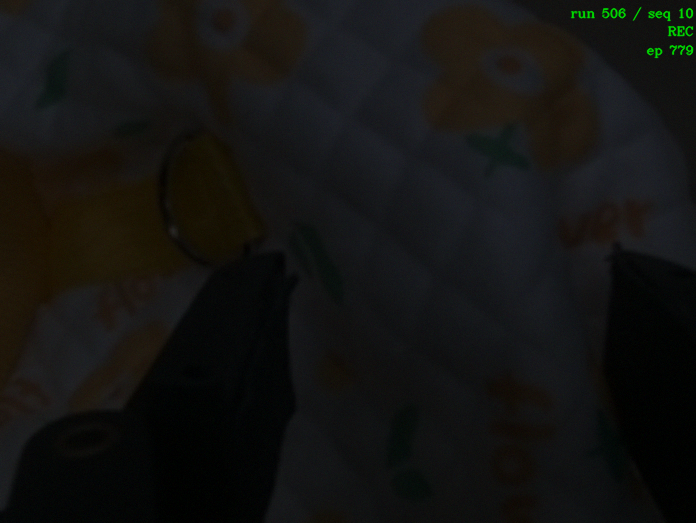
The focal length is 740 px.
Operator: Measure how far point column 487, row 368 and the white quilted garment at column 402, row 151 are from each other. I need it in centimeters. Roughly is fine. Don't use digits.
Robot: Three centimetres.
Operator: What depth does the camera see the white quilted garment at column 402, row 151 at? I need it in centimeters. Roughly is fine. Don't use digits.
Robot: Ten centimetres.
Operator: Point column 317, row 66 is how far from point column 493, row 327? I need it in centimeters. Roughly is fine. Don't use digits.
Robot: Four centimetres.
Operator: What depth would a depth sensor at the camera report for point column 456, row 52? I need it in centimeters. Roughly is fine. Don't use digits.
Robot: Ten centimetres.
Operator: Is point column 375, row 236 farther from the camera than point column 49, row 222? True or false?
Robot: False.
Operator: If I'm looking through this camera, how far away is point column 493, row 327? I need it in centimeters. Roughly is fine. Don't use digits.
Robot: Nine centimetres.
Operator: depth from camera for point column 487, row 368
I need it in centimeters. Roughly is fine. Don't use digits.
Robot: Nine centimetres.
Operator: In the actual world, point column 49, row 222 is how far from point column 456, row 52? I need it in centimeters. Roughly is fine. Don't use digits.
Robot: Nine centimetres.
